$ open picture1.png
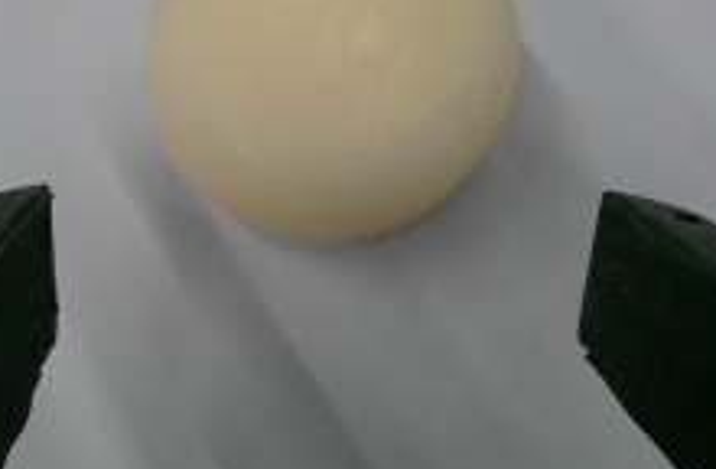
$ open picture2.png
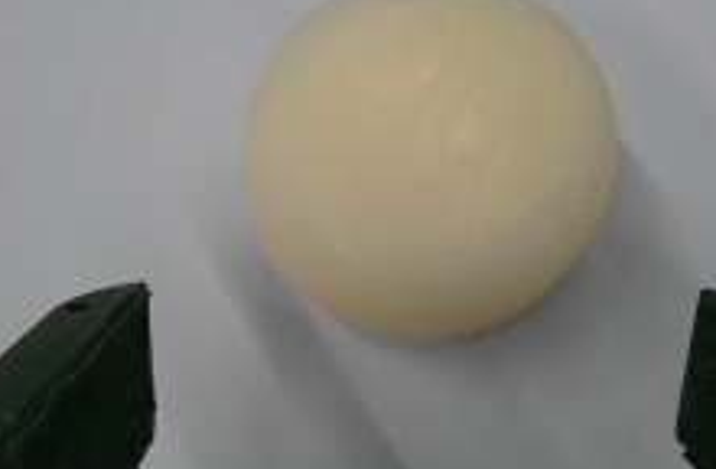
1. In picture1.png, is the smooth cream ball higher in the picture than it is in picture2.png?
yes
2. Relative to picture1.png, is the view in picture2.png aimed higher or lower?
higher
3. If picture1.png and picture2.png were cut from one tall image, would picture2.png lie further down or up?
up
